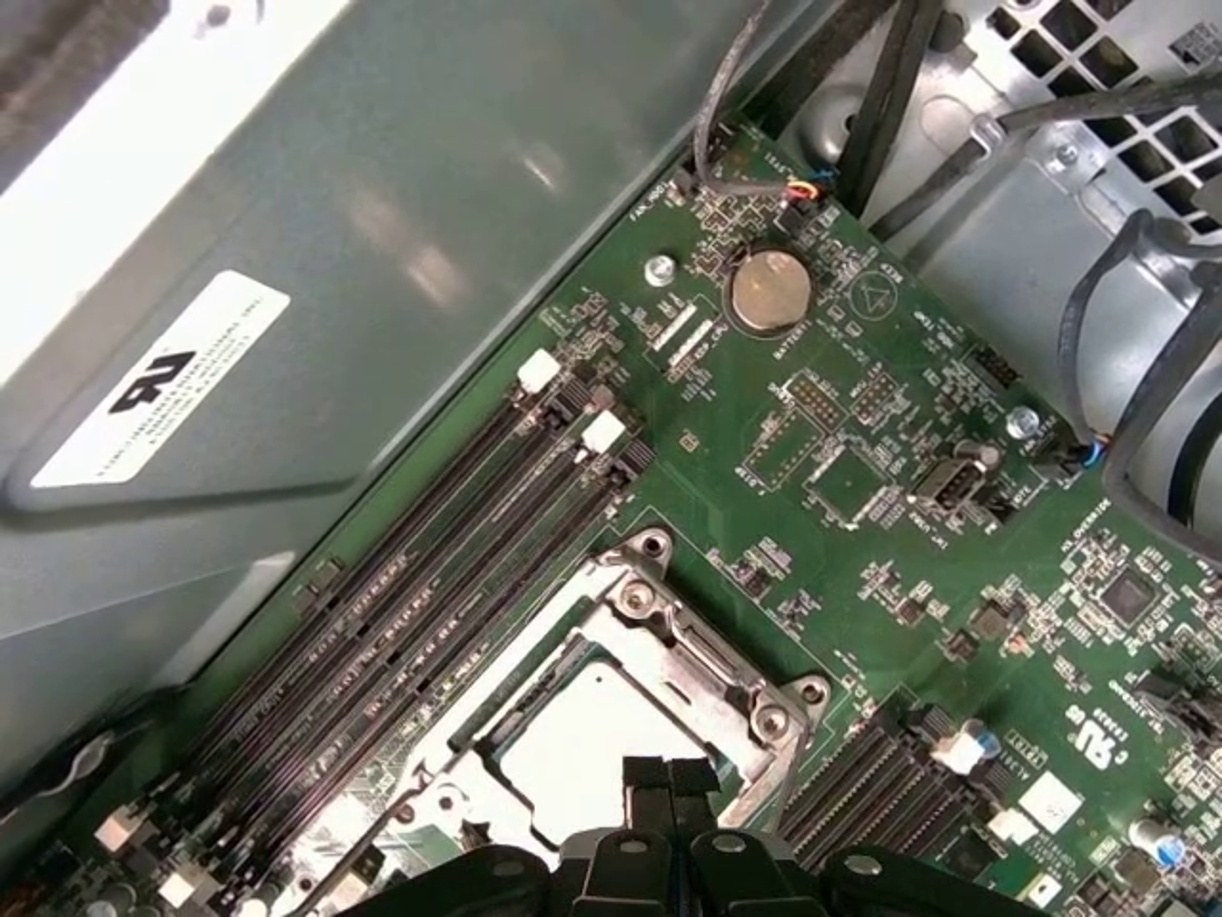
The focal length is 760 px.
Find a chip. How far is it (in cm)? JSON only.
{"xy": [1131, 597], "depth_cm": 19.4}
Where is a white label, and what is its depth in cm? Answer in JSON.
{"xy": [172, 381], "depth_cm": 8.3}
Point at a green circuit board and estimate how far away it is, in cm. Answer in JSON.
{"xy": [795, 440], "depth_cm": 19.3}
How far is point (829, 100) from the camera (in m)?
0.207
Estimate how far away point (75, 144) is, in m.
0.043
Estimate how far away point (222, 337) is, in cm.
8.4
